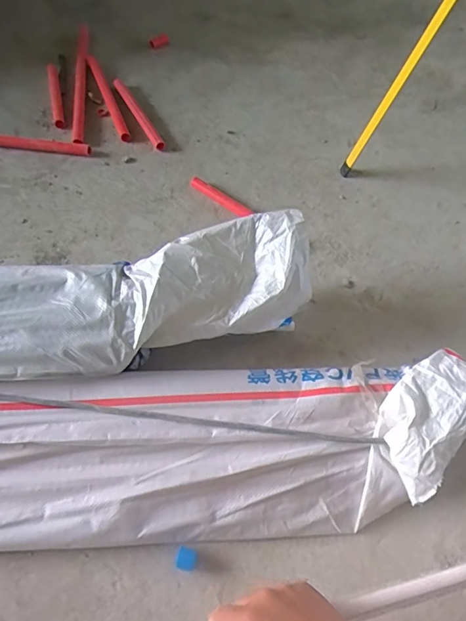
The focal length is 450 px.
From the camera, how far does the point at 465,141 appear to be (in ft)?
2.938

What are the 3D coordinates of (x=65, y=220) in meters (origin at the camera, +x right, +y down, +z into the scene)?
(-0.297, -0.159, 0.793)

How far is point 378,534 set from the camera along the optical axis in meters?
0.542

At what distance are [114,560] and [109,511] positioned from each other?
6.1 cm

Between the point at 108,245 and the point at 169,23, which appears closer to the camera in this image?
the point at 108,245

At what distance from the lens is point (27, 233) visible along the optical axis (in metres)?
0.789

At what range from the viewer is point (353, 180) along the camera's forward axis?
0.840 metres

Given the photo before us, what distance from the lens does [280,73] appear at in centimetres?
99.5

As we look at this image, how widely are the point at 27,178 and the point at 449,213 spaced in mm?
783

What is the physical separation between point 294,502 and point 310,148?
653 mm

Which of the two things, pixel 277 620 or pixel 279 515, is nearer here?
pixel 277 620

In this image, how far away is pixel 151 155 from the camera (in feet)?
2.839

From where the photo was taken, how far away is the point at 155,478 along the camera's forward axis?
0.541 metres

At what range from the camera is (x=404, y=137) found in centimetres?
89.4

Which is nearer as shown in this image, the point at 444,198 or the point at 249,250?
the point at 249,250

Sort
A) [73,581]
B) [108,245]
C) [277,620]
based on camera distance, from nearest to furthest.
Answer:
[277,620] < [73,581] < [108,245]

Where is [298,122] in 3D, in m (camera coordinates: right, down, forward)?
(0.135, -0.385, 0.915)

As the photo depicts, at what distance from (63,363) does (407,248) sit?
571 mm

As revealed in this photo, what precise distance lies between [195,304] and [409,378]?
0.920 feet

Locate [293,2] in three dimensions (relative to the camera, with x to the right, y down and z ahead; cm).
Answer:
(16.0, -81.7, 118.8)

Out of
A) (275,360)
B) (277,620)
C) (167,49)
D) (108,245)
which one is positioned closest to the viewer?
(277,620)

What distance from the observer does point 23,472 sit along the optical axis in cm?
55.1

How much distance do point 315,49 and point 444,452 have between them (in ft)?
3.105
